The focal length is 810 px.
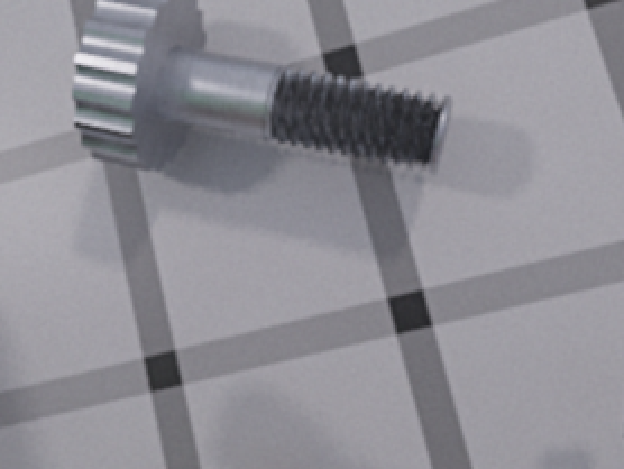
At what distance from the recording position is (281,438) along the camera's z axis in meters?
0.174

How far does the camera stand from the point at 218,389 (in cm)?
17.7

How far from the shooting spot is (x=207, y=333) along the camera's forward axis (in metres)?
0.179

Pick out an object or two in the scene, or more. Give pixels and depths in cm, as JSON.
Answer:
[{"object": "bolt", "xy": [225, 93], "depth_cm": 15.4}]

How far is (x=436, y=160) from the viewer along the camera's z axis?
0.490ft

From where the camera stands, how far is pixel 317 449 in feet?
0.568

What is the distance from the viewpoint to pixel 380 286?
0.173m

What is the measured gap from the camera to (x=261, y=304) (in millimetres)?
177
